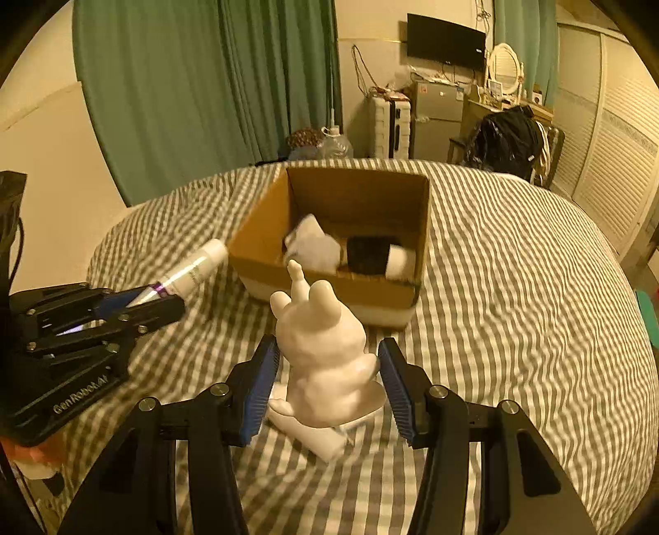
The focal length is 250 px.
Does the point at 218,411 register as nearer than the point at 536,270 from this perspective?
Yes

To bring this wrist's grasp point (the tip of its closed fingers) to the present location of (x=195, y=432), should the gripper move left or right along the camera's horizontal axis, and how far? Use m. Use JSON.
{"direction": "left", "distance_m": 0.038}

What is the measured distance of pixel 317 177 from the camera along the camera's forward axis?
363 mm

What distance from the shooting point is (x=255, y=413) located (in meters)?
0.075

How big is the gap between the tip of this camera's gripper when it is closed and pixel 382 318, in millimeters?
159

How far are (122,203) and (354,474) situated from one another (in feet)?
3.476

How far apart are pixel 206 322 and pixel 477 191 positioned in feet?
1.881

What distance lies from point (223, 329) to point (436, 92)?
2.030m

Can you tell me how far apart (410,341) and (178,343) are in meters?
0.299

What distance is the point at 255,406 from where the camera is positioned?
7.7cm

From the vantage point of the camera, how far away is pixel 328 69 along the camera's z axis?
1455 mm

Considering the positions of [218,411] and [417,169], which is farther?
[417,169]

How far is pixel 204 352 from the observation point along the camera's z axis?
283 mm

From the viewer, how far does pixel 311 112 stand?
176.0 centimetres

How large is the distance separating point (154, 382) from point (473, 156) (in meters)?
1.612

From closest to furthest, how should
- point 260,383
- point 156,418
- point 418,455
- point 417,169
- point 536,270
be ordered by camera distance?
point 156,418 → point 260,383 → point 418,455 → point 536,270 → point 417,169

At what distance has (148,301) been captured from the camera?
0.391ft

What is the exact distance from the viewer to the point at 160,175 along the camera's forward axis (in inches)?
40.17

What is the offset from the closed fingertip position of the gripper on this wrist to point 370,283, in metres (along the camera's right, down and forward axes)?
(0.039, -0.031, 0.102)

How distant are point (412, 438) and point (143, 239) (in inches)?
21.85

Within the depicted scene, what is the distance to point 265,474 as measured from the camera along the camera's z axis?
0.190 meters

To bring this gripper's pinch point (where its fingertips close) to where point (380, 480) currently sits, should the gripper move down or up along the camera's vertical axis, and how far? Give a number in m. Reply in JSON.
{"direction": "down", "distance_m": 0.140}

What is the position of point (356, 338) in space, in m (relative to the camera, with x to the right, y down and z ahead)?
(0.013, 0.027, 0.107)

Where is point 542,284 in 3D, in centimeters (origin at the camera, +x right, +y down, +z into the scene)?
(36.9, 1.2, 31.2)

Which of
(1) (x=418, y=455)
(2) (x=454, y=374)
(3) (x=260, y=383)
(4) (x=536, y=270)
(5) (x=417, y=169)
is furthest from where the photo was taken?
(5) (x=417, y=169)

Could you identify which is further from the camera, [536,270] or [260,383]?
[536,270]

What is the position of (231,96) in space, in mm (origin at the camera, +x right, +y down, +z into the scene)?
(-704, -1341, 1404)
